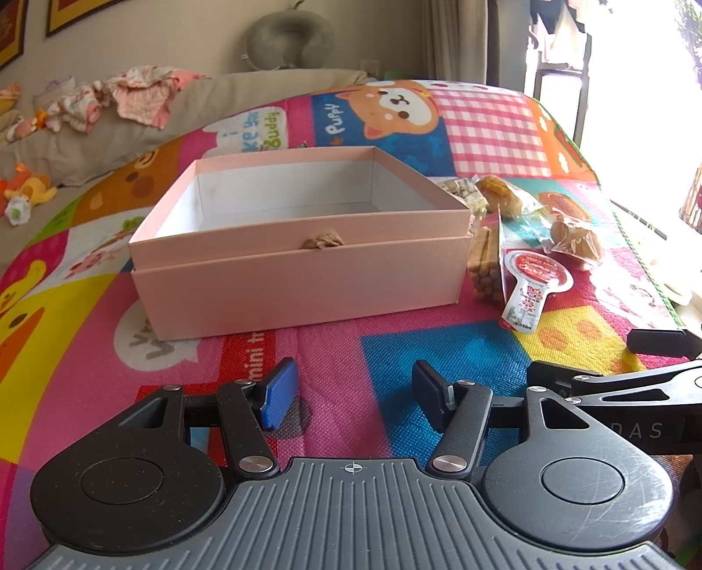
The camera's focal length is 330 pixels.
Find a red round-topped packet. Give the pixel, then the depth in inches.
<531, 285>, 8.5 inches
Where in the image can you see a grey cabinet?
I can't spot any grey cabinet.
